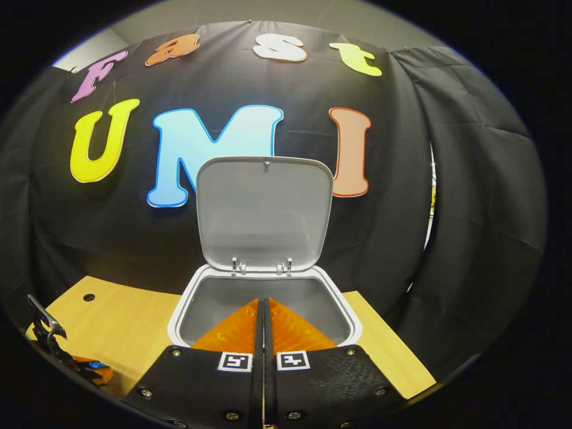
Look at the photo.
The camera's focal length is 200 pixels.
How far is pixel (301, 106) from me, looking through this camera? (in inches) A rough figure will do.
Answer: About 17 inches
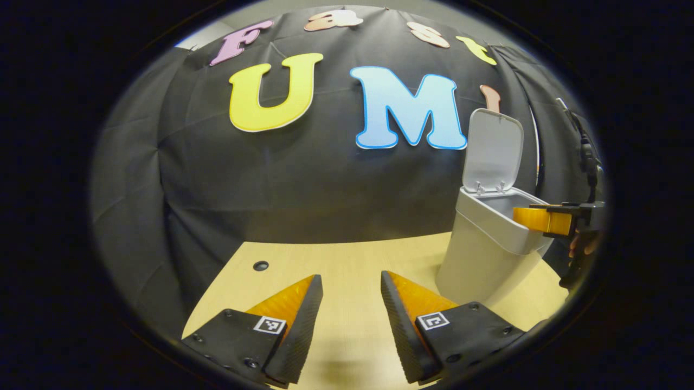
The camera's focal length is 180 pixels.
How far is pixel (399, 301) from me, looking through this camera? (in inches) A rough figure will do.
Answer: About 4 inches
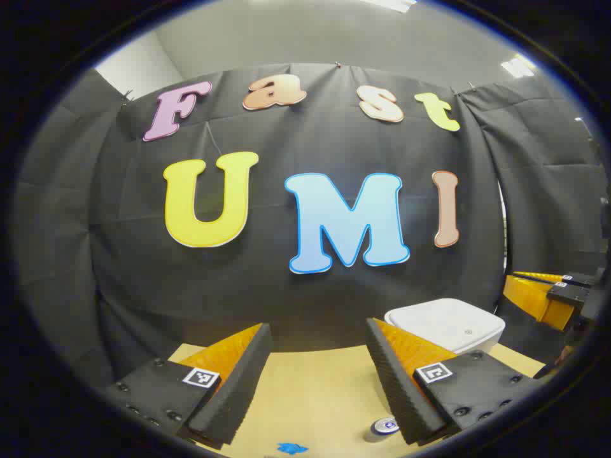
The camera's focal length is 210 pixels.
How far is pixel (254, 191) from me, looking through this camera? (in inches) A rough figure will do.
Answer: About 24 inches
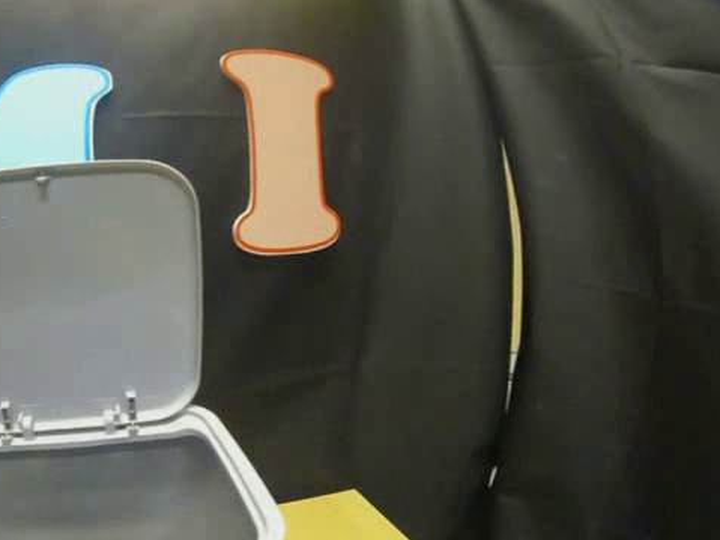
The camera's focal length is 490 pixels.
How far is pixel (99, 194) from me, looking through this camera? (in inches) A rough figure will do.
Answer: About 10 inches
